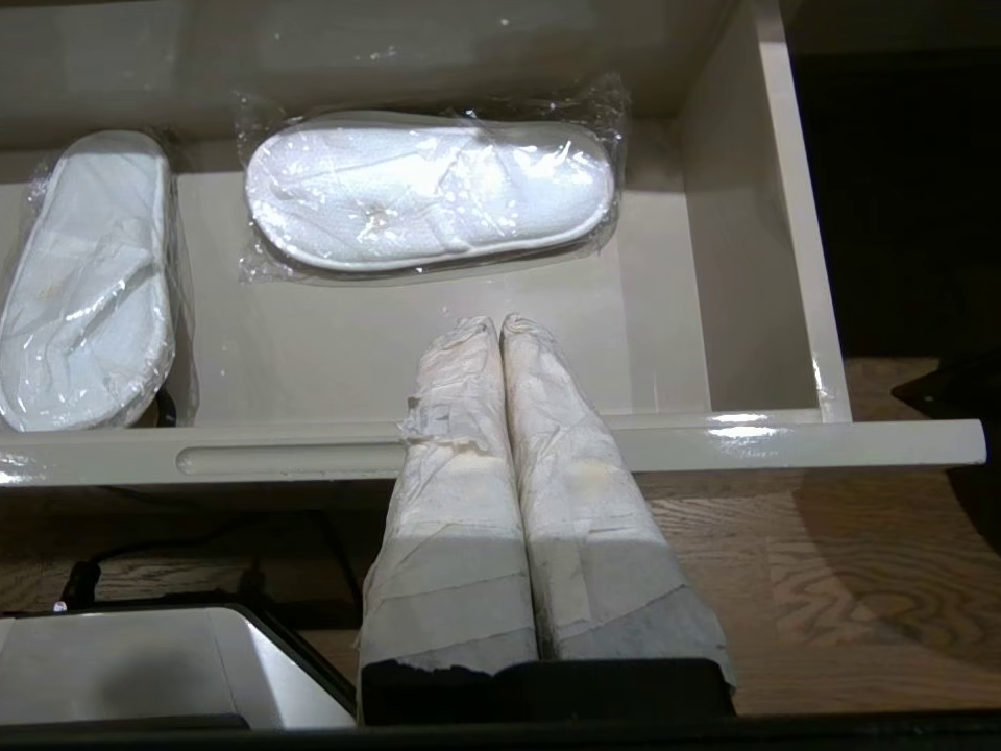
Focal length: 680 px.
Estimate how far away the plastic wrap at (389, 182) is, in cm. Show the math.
Real span ≈ 28.8 cm
Edge pixels: (245, 190), (622, 170)
Apparent span = √((622 − 245)² + (190 − 170)²) = 378 px
Distance = focal length × real span ÷ apparent span = 680 × 28.8 ÷ 378 = 51.8 cm
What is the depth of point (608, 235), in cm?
52.8
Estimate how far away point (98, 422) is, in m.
0.420
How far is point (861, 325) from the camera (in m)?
0.907
